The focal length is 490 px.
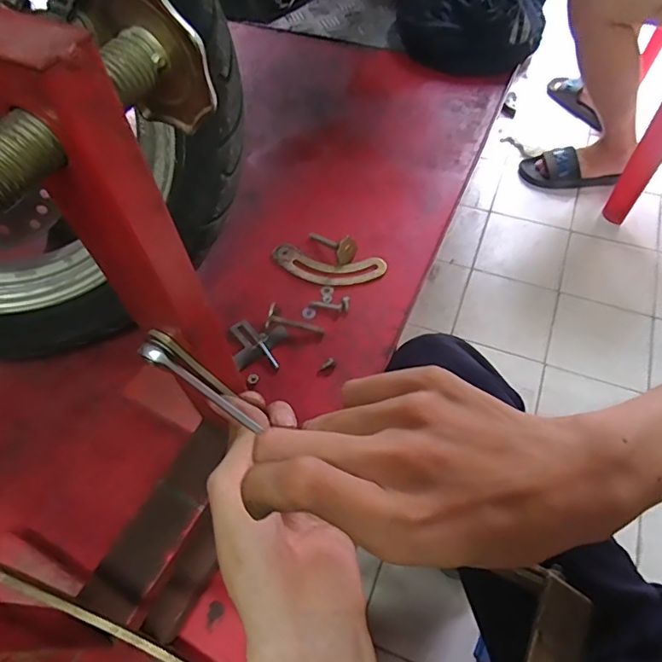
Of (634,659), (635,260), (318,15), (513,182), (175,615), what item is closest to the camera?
(175,615)

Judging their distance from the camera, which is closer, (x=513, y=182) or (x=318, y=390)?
(x=318, y=390)

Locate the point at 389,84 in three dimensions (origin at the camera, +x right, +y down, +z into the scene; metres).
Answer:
(0.092, -0.388, 0.778)

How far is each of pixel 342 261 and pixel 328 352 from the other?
0.387 ft

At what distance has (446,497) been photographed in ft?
0.565

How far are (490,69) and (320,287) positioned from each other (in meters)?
0.487

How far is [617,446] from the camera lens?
0.691 feet

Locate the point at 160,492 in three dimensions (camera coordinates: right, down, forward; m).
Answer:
(-0.117, 0.111, 0.338)

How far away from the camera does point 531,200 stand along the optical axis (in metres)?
1.311

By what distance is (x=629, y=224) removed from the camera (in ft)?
4.084

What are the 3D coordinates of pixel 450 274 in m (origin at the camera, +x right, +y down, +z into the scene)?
(0.289, -0.137, 1.189)

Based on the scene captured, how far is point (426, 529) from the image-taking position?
0.552 ft

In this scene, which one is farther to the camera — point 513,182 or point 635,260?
point 513,182

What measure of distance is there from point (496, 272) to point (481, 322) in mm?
160

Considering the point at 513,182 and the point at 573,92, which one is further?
the point at 573,92

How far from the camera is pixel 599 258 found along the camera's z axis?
1.196m

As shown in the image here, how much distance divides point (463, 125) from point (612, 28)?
0.594m

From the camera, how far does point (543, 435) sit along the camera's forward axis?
0.202 m

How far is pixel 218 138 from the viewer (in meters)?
0.429

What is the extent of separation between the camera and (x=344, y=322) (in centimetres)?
53.5

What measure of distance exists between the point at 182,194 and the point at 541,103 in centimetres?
147.7

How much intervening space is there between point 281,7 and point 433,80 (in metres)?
0.352

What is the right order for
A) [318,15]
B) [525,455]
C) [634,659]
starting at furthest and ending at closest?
[318,15], [634,659], [525,455]
